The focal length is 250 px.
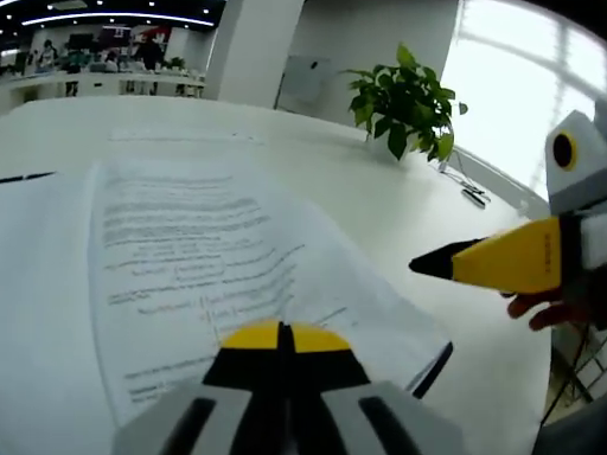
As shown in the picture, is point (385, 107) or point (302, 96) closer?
point (385, 107)

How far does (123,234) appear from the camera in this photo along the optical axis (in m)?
0.136

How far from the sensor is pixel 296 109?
330.0 cm

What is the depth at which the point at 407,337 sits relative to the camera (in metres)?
0.132

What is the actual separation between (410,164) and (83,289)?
93.6cm

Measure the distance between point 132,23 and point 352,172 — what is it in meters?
7.082

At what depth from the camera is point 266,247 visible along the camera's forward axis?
17.9cm

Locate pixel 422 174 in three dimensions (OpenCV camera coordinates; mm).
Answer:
(393, -165, 739)

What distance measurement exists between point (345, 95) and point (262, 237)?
3.023 meters

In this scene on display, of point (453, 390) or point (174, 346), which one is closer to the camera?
point (174, 346)

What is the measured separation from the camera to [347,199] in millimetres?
331

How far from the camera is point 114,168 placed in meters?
0.195

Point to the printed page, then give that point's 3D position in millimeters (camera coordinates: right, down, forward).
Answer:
(186, 245), at (-76, 13, 151)

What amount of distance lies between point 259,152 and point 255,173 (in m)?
0.122

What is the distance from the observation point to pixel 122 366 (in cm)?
7.3

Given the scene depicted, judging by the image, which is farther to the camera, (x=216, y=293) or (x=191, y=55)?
(x=191, y=55)

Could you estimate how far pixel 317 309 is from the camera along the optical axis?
140 mm

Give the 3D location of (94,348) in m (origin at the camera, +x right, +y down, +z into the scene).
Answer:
(-0.091, 0.057, 0.072)
